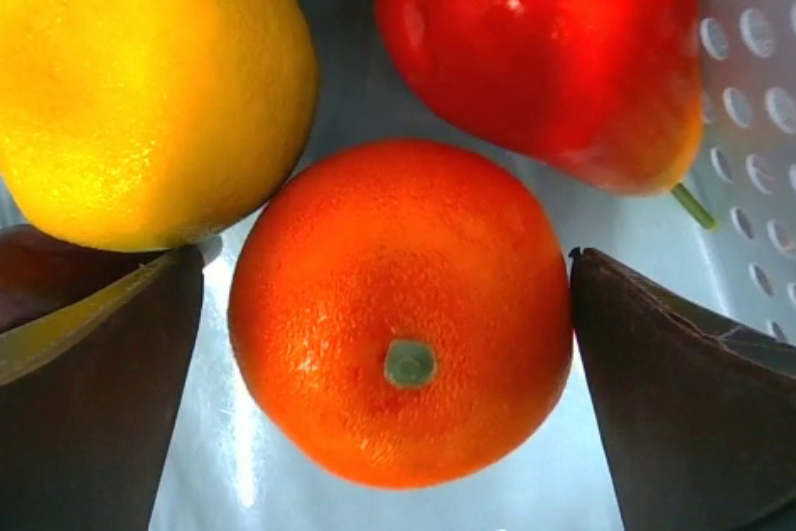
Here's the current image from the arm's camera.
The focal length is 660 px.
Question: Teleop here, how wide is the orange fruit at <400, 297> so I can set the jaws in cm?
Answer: Roughly 6.7 cm

